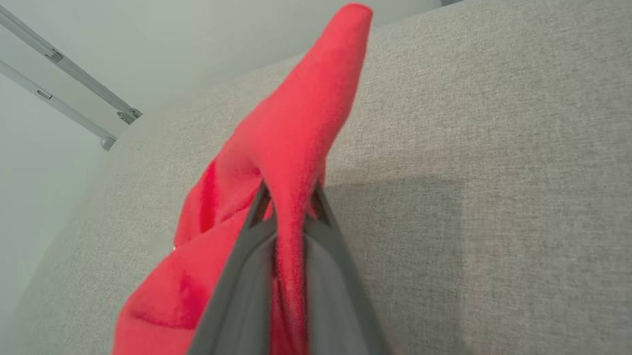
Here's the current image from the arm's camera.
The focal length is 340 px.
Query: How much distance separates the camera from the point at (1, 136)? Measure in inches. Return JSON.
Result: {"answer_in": 27.4}
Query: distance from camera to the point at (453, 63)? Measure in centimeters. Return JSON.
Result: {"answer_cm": 24.6}
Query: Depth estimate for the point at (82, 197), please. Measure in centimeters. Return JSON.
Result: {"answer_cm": 50.7}
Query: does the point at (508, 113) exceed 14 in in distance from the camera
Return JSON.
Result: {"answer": false}
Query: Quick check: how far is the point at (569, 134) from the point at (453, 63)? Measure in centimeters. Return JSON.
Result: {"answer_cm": 9.5}
